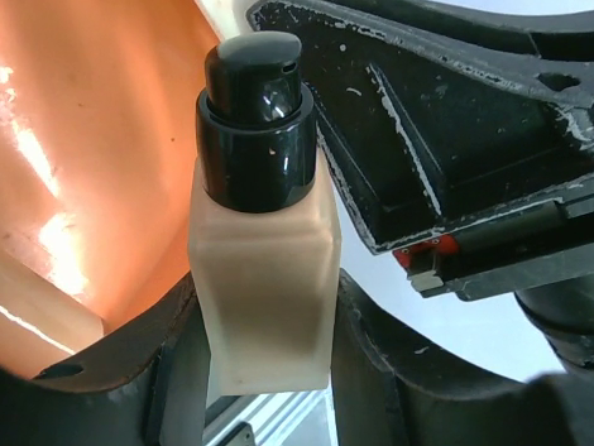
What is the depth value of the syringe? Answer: I don't see any syringe in this image.
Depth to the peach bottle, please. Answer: The depth is 11.0 cm.
